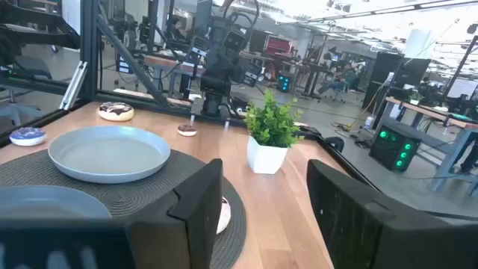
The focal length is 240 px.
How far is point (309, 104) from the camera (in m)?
4.058
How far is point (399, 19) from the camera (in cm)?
368.6
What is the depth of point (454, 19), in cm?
332.3
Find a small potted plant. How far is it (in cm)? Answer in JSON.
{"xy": [269, 120], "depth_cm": 46.8}
